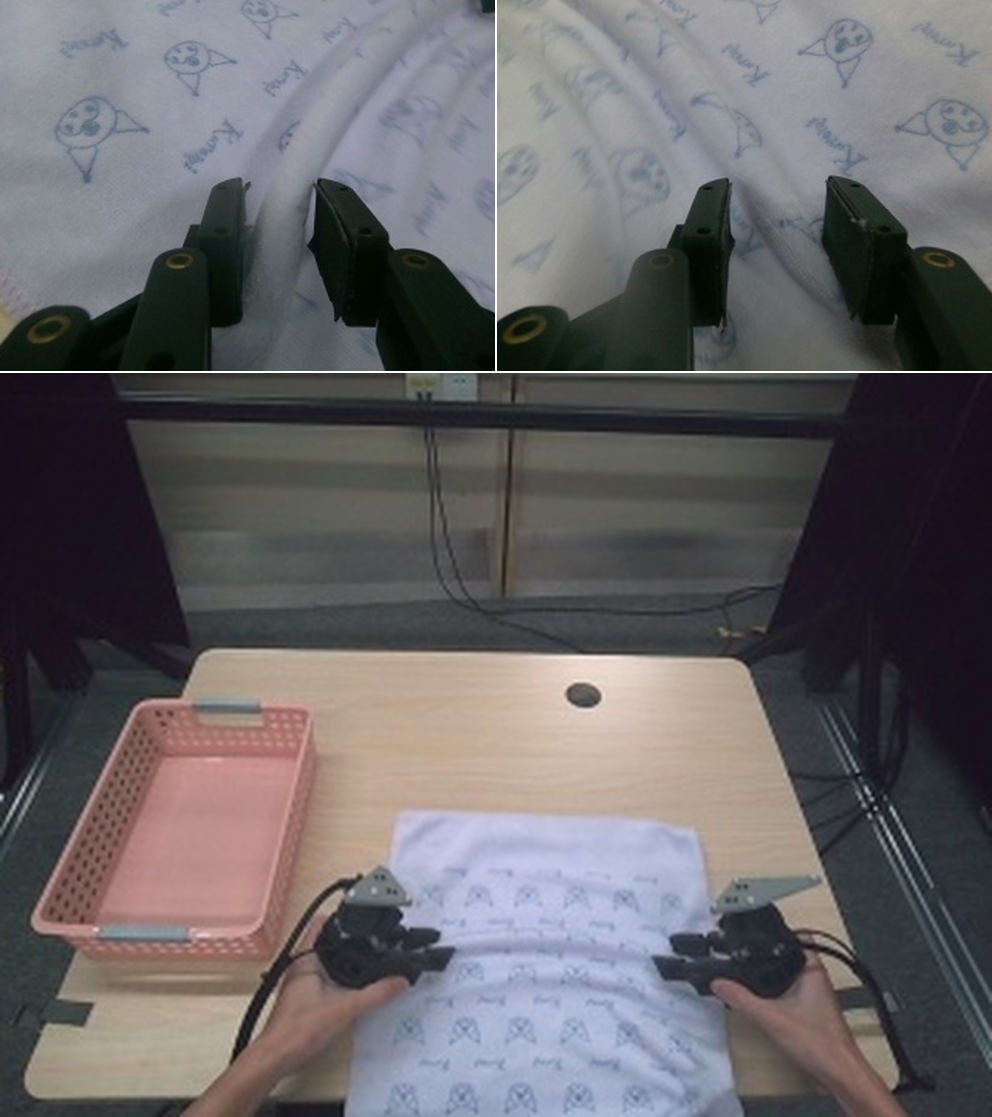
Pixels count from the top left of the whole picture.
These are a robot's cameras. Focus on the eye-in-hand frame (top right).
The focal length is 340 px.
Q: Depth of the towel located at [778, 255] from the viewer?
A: 9.8 cm
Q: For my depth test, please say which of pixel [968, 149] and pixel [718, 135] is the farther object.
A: Pixel [718, 135]
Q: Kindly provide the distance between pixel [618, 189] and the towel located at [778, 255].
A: 6.0 cm
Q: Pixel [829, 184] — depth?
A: 9.1 cm
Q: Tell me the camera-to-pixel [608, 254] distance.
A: 10.5 cm
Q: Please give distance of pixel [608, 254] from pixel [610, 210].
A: 1.6 cm
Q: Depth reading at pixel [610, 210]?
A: 11.3 cm
